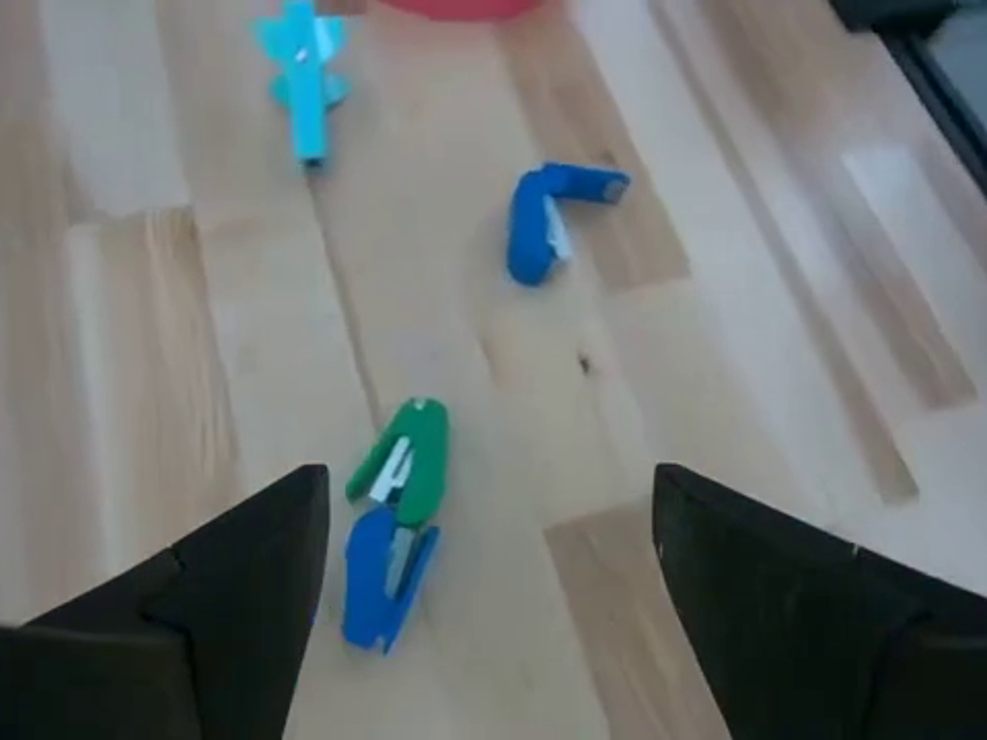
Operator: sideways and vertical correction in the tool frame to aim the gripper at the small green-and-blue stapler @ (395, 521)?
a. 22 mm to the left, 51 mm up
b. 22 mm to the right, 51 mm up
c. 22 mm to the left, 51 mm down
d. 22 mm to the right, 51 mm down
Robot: c
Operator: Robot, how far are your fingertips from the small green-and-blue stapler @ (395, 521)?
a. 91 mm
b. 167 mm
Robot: a
